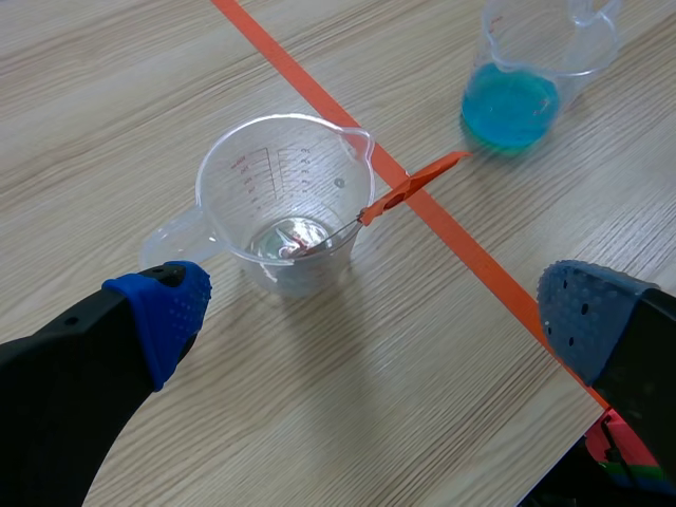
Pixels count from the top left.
Operator: Would the blue liquid turn out too wide for fingers spreading to 20 cm? Answer in JSON.
Robot: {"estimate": false}
Operator: What 3D move in camera directions (left/right, up/down, forward/back) takes the blue-liquid cup at <543, 48> to the position of the blue liquid at <510, 108>? Use centimeters. Round it. Count left and up and forward as positive. Answer in JSON.
Robot: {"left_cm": 4, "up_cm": -6, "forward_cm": -3}
